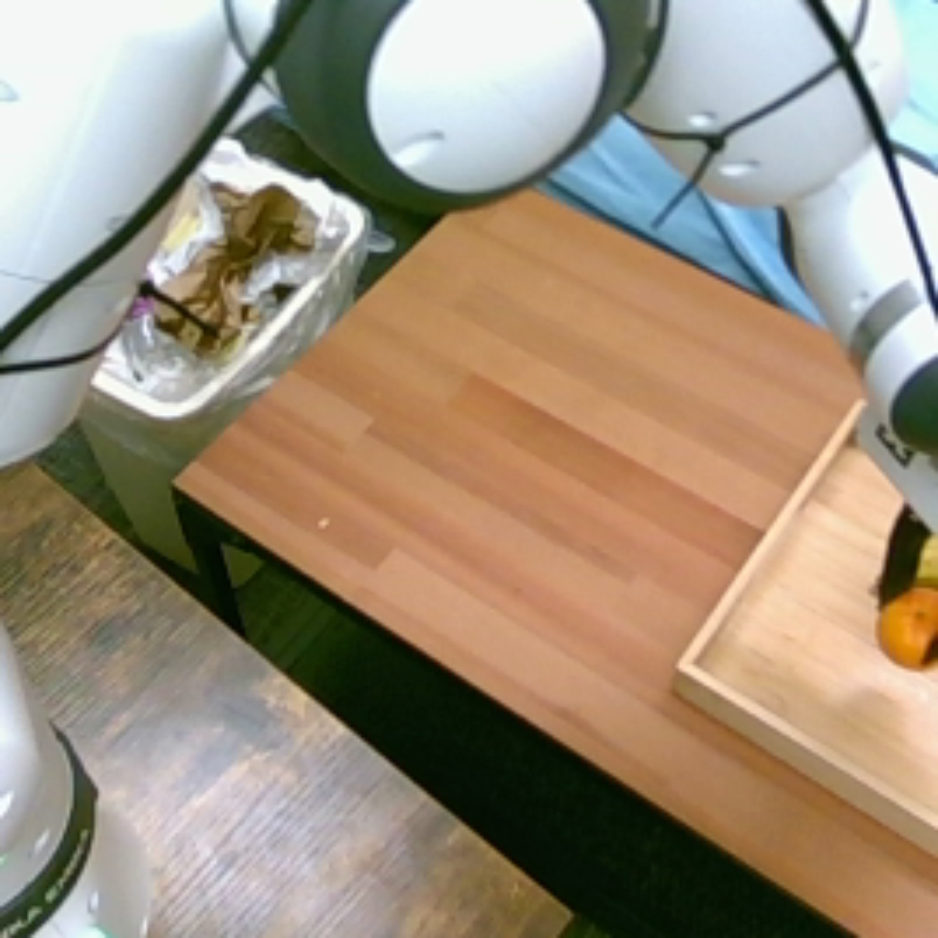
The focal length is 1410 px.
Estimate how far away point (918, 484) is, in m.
0.892
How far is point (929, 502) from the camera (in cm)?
88.6
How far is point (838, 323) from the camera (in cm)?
77.0
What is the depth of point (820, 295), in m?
0.784
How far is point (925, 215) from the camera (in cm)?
75.0
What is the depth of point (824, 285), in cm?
77.5
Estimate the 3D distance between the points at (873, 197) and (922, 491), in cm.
39.1
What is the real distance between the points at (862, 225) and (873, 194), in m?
0.205
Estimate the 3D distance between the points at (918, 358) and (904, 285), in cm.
4.3
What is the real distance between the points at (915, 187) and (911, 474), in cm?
22.4
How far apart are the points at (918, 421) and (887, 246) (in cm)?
9.6
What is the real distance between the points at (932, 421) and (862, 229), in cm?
11.3
